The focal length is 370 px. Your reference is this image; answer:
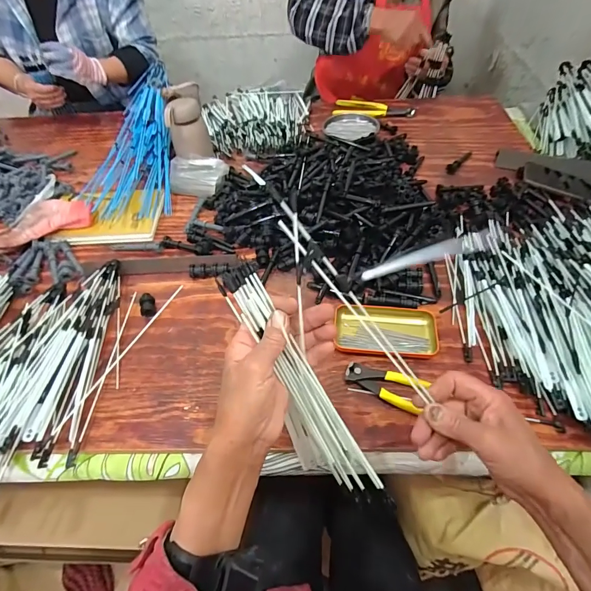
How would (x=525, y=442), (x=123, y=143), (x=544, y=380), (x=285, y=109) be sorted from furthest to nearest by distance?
(x=285, y=109), (x=123, y=143), (x=544, y=380), (x=525, y=442)

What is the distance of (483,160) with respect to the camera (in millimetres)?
823

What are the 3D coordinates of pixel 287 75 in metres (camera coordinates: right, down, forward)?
(-0.042, -1.080, 1.806)

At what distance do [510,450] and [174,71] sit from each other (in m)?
2.106

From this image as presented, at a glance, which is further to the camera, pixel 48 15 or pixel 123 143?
pixel 48 15

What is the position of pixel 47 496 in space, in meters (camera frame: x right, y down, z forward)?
(-0.365, 0.297, 0.542)

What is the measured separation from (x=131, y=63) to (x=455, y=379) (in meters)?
1.338

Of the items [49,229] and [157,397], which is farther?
[49,229]

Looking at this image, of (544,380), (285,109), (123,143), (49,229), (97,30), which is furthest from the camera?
(97,30)

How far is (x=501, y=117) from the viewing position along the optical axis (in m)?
0.967

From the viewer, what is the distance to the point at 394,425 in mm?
461

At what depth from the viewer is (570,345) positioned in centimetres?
47.1

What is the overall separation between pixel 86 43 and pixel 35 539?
1277mm

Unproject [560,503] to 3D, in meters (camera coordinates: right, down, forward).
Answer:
(0.213, 0.167, 0.295)

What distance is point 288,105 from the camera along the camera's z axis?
1.024m

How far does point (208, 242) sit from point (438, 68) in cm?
93.4

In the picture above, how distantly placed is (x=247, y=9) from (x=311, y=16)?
81.4 cm

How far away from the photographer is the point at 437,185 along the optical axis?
0.766 metres

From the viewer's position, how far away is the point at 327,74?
1.277 metres

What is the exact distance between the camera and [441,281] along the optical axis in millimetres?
611

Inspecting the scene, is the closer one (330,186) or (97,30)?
(330,186)

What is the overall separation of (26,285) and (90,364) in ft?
0.746

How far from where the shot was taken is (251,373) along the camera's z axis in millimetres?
304
